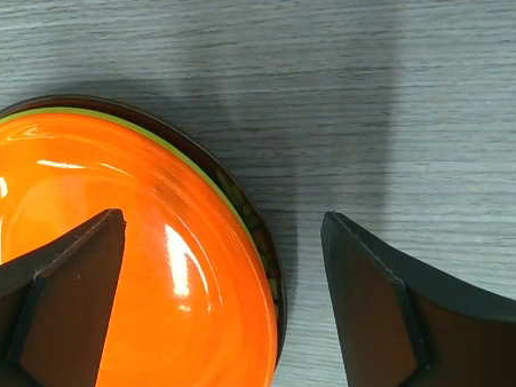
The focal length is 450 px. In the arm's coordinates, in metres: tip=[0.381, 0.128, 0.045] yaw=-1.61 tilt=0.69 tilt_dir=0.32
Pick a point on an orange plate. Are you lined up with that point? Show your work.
Orange plate: at (188, 362)
Going straight down, the gripper lands at: (221, 221)
Offset right in the picture ≈ -0.015 m
Offset up in the picture ≈ -0.063 m
Picture right, in the arm's axes = (cos(yaw), sin(yaw)) = (cos(-1.61), sin(-1.61)) = (-0.039, -0.999)
Picture up, in the arm's axes = (-sin(yaw), cos(yaw)) = (0.999, -0.039)
Move = offset right × picture right + offset up × picture up = -0.015 × (-0.039, -0.999) + (-0.063) × (0.999, -0.039) = (-0.062, 0.017) m
Target = tip + move = (0.381, 0.128) + (-0.062, 0.017) = (0.319, 0.145) m
Length of the move = √((-0.062)² + 0.017²) = 0.064 m
Lined up (within 0.02 m)? 0.064 ≥ 0.02, so no
